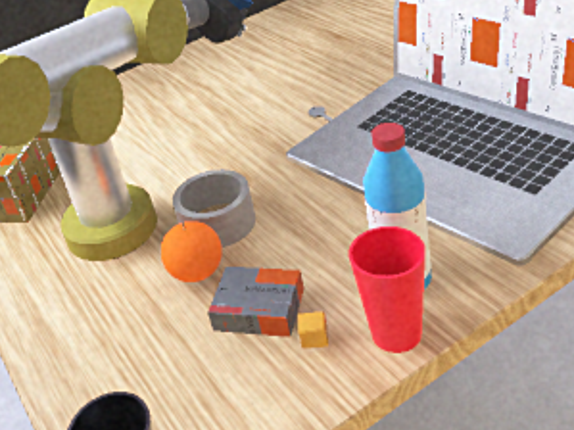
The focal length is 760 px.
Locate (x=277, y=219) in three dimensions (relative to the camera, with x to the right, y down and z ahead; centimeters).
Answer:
(-1.2, 0.5, 93.5)

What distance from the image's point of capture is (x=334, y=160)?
99.1cm

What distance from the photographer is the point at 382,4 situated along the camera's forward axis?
1.359 meters

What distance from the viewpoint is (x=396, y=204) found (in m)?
0.733

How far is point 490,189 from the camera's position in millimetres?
899

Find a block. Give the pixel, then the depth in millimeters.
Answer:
[313, 331], 758 millimeters

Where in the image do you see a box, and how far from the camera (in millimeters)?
[12,181], 971 millimeters

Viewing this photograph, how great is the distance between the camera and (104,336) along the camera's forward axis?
828mm

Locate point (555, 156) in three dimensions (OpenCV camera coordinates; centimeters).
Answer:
(31.8, -7.1, 92.7)

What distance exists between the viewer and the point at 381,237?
0.735 metres

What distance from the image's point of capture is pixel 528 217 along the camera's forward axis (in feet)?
2.796

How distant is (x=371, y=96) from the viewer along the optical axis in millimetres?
1097

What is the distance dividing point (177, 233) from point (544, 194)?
41.1 centimetres
